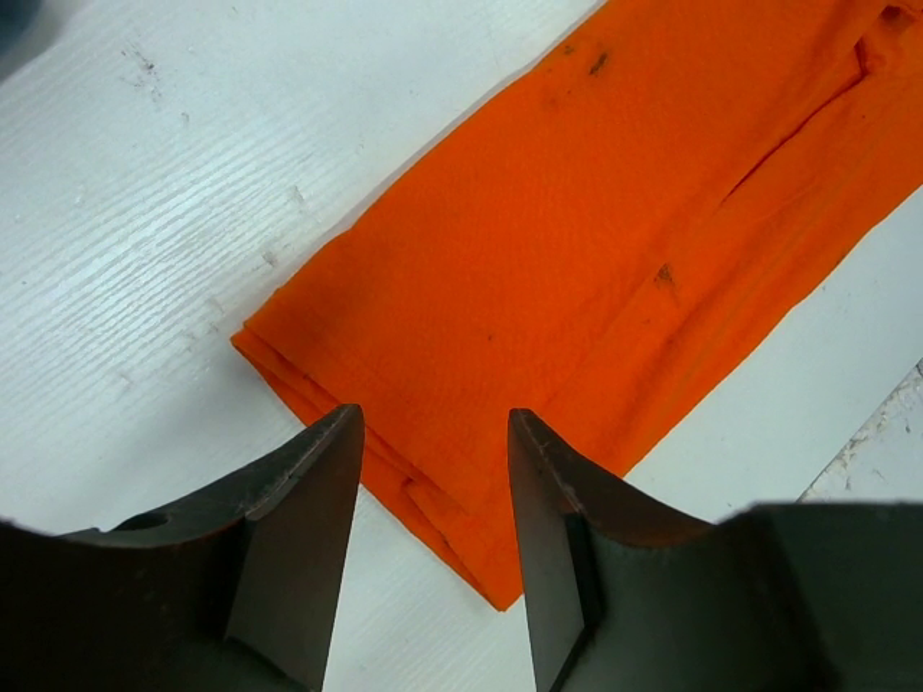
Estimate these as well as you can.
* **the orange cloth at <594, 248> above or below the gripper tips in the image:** above
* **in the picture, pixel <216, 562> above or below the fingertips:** below
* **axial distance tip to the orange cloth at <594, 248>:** 147 mm
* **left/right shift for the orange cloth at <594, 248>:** 77 mm right
